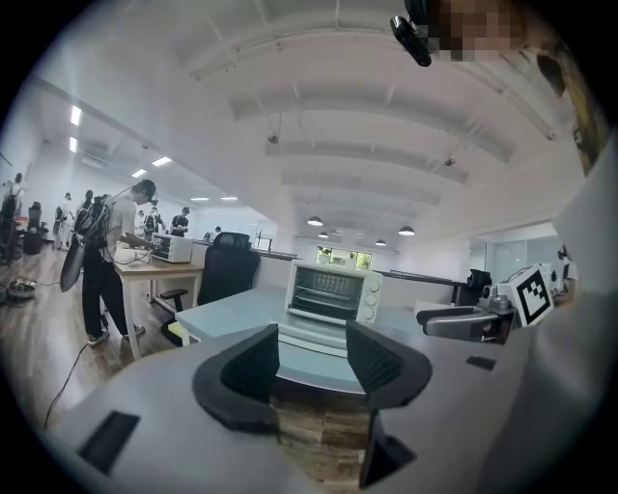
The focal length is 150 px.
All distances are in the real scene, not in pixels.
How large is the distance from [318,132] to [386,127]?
4.523 feet

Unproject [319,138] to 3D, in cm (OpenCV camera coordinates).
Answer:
(18.4, -250.4, 277.6)

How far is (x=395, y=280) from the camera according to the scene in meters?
1.050

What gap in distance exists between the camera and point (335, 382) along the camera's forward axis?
0.295 meters

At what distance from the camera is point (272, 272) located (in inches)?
46.78

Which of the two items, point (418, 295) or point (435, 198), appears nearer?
point (418, 295)

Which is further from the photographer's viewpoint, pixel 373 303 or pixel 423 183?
pixel 423 183

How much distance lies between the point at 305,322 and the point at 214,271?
944 millimetres

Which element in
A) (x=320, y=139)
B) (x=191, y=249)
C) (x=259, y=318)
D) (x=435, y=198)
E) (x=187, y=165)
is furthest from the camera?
(x=435, y=198)

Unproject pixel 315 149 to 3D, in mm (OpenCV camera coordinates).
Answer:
(107, -2470, 3119)

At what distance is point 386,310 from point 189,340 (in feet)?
3.739

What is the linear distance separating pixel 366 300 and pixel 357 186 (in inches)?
162.76

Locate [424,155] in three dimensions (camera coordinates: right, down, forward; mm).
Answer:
(2546, -2137, 2440)

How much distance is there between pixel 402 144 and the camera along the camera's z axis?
7.815 feet

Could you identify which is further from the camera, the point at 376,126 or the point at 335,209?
the point at 335,209

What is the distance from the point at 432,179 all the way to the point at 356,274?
4.190 metres

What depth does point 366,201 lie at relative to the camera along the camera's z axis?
446.9cm

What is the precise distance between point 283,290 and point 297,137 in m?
3.273

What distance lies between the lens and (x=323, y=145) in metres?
3.007

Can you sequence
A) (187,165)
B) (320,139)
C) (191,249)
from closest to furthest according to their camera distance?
(191,249), (187,165), (320,139)

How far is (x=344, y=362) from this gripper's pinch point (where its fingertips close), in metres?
0.392

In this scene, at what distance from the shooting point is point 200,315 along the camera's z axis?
45.9 cm

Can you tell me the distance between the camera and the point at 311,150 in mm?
3138

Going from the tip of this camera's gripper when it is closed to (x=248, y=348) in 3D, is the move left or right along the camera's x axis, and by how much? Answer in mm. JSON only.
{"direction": "left", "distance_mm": 37}

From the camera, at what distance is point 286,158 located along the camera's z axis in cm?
348.6

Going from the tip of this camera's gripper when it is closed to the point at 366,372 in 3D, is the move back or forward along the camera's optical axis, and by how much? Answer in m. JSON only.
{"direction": "back", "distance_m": 0.040}

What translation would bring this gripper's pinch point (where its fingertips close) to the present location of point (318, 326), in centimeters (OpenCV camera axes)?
(2.4, 28.0, 48.7)
